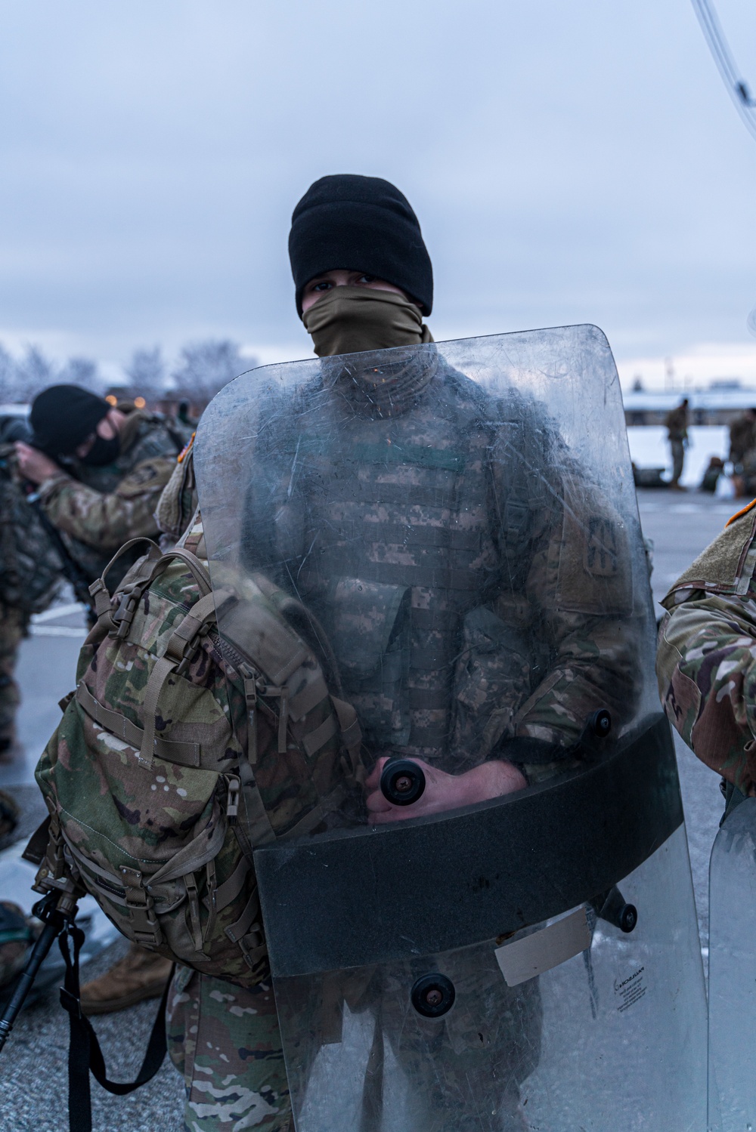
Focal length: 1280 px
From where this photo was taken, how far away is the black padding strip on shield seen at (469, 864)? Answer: 167.9 cm.
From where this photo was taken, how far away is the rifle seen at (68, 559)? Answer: 355.8 cm.
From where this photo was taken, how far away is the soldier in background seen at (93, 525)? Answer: 330.5 cm.
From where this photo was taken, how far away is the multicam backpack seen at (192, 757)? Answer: 175.2 cm.
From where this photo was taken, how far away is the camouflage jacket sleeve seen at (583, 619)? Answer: 179.1 cm.
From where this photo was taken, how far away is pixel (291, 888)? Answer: 167.9 cm.
